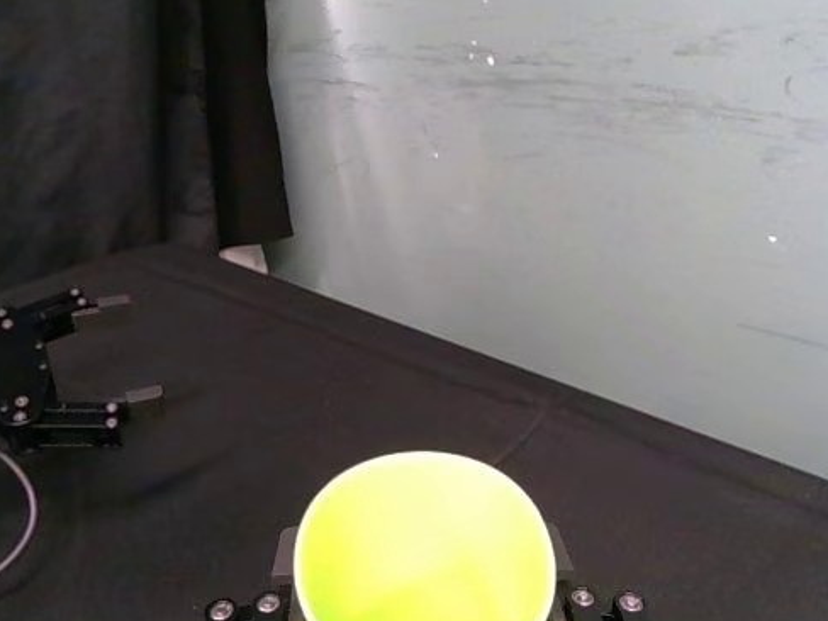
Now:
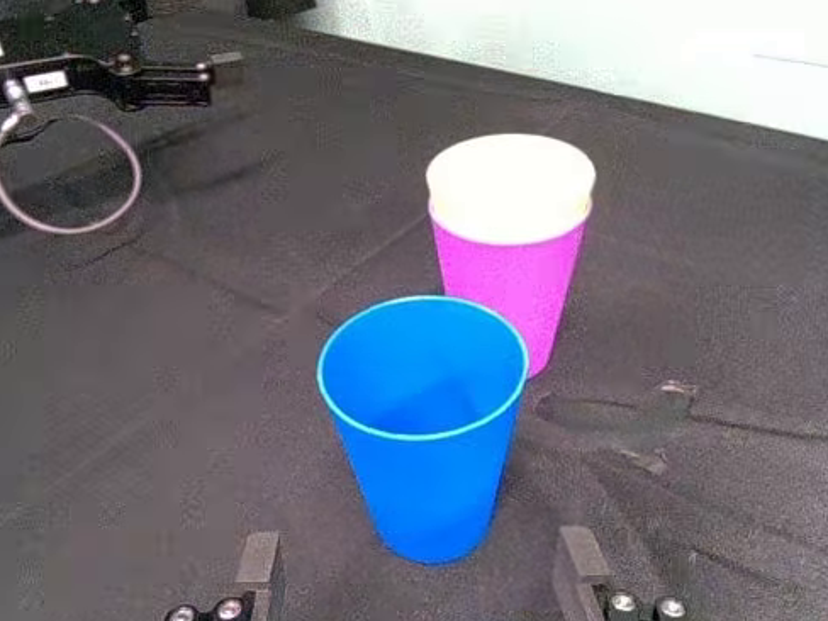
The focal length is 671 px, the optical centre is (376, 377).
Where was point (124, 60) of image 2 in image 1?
[21, 404]
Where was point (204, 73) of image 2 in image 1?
[113, 417]
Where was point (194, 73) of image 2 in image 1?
[102, 417]
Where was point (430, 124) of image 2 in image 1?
[388, 425]
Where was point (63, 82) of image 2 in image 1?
out of view
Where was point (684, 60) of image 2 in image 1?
[669, 321]
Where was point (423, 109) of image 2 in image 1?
[383, 402]
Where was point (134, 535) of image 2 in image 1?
out of view
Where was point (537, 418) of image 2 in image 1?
out of view
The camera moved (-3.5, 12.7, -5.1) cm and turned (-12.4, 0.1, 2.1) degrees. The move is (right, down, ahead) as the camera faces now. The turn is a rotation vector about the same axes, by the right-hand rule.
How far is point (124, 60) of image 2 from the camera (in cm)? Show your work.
In image 1: (21, 404)
Lens distortion: small
Without the rotation = (21, 404) rotated by (12.4, -0.1, -2.1) degrees = (14, 271)
Parallax in y = 271 - 60 = 211 px
Pixels from centre = 271 - 377 = -106 px
Depth = (focal length × move down - pixels from centre × move ahead) / parallax = (671 × 12.7 - (-106) × (-5.1)) / 211 = (8521.7 - 540.6) / 211 = 7981.1 / 211 = 37.8 cm
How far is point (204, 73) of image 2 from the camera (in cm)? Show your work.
In image 1: (113, 417)
Lens distortion: small
Without the rotation = (113, 417) rotated by (12.4, -0.1, -2.1) degrees = (108, 281)
Parallax in y = 281 - 73 = 208 px
Pixels from centre = 281 - 377 = -96 px
Depth = (focal length × move down - pixels from centre × move ahead) / parallax = (671 × 12.7 - (-96) × (-5.1)) / 208 = (8521.7 - 489.6) / 208 = 8032.1 / 208 = 38.6 cm
